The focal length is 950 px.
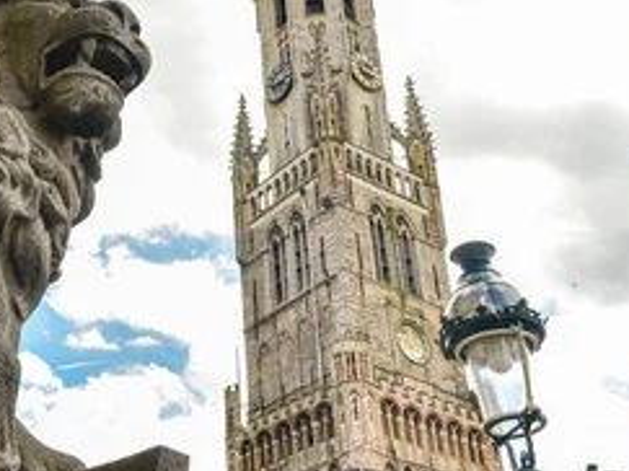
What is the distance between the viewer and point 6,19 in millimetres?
2822

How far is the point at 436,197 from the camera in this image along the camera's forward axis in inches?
2294

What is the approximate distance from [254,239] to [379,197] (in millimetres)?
7482

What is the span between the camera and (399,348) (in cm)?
4934

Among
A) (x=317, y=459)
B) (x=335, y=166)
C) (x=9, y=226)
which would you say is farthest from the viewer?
(x=335, y=166)

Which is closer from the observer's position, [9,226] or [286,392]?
[9,226]

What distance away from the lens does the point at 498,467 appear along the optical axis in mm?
49802

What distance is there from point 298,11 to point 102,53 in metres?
61.3

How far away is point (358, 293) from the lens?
49.2m

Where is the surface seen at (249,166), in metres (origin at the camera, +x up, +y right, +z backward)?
(4.29, -4.09, -59.05)

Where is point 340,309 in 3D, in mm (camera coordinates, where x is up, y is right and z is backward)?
(-3673, 1182, -48311)

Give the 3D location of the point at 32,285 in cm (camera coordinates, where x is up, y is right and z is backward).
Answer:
(-13, -72, -234)

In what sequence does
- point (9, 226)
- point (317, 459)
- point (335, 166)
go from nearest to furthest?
point (9, 226), point (317, 459), point (335, 166)

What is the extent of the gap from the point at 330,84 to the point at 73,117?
184ft

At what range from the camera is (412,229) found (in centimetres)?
5487

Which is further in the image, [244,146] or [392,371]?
[244,146]

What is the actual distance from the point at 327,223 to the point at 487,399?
45059 mm

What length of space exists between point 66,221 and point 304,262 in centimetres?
4939

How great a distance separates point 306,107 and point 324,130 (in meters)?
3.17

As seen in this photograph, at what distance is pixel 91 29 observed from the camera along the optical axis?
2.67 metres

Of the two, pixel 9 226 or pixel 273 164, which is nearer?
pixel 9 226

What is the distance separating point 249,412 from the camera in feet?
163

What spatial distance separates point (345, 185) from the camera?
52808mm
